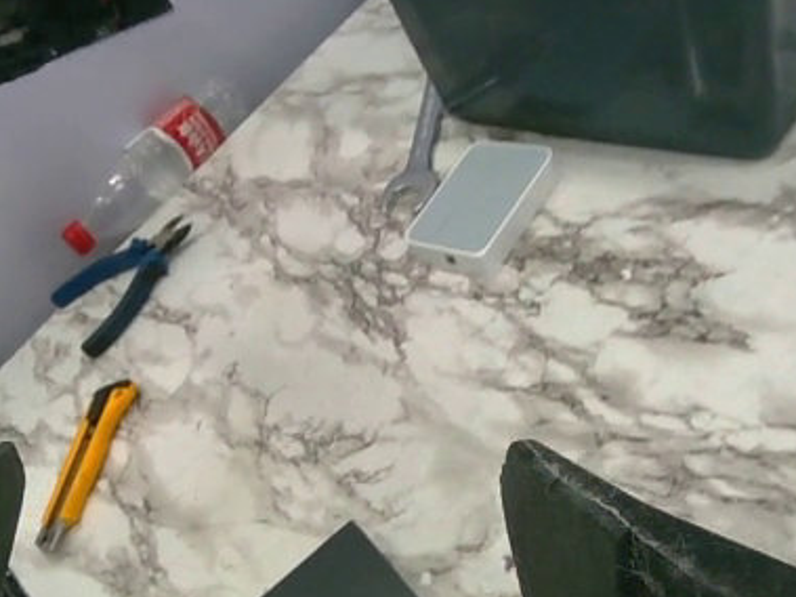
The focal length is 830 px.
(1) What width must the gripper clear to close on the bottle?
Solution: ~6 cm.
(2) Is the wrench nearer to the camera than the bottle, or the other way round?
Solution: The wrench.
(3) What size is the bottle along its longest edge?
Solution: ~23 cm.
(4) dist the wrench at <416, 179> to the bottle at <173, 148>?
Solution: ~27 cm.
